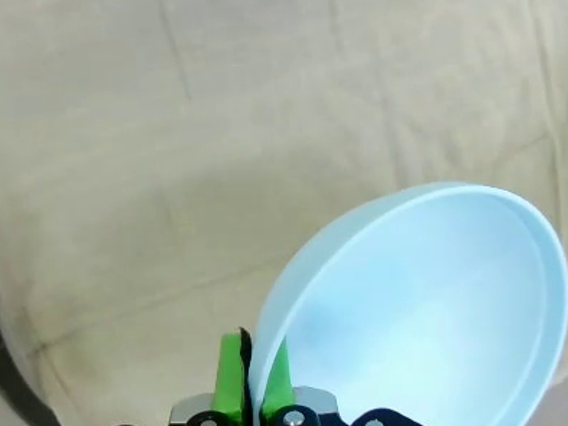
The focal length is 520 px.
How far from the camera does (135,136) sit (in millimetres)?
208

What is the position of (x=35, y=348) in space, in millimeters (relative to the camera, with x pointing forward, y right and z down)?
(214, -111, 64)

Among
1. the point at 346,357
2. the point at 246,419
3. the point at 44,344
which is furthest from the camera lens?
the point at 44,344

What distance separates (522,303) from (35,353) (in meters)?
0.203

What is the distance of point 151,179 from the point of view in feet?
0.702

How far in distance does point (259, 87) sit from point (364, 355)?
118 millimetres

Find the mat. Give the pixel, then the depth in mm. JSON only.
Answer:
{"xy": [243, 64], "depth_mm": 214}

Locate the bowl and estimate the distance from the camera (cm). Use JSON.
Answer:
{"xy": [424, 311], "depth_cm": 16.6}

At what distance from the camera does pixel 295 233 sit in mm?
237

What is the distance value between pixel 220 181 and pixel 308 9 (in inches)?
3.37

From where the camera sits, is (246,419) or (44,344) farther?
(44,344)

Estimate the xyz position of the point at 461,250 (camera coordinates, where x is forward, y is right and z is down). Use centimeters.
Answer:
(15.9, 5.6, 1.2)

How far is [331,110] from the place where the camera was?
0.761ft

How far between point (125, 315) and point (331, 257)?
0.132 m

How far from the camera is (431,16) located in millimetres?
244

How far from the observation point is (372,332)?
0.538 feet

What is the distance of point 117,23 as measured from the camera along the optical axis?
0.640 ft

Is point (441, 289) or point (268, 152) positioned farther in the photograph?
point (268, 152)

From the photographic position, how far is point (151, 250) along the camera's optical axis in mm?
221
